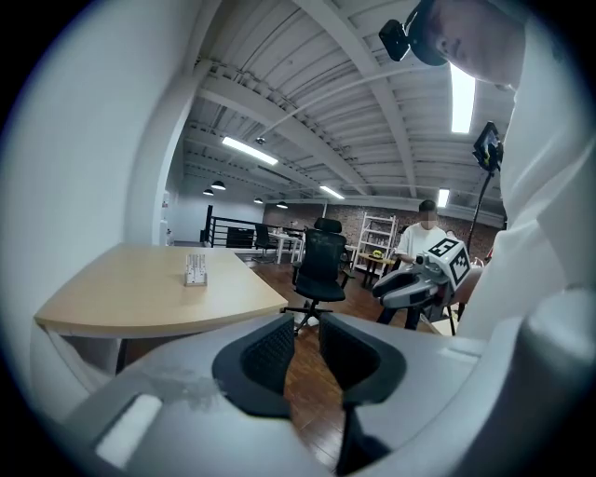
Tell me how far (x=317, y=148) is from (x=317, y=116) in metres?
0.60

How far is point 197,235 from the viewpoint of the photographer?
13.132 feet

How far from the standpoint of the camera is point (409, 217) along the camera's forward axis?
348.8 cm

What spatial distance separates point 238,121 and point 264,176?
2.10m

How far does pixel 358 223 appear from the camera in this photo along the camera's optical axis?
436.0cm

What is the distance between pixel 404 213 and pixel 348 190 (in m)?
1.94

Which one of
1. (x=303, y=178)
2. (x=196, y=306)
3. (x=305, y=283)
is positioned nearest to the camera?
(x=196, y=306)

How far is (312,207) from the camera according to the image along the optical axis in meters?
4.91

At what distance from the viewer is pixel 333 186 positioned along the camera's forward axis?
4361mm

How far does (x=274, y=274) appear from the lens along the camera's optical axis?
9.450 feet

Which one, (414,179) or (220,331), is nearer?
(220,331)

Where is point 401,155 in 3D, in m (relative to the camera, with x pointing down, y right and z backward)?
(-1.492, 1.711, -1.880)

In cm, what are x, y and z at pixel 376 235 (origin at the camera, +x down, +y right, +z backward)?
(-21.7, 229.6, -400.8)

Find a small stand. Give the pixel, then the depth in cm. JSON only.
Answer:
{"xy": [194, 269], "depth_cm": 53.2}

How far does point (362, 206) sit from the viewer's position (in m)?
4.34

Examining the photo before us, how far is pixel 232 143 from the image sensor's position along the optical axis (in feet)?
6.51

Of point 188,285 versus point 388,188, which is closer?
point 188,285

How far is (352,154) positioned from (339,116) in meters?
1.05
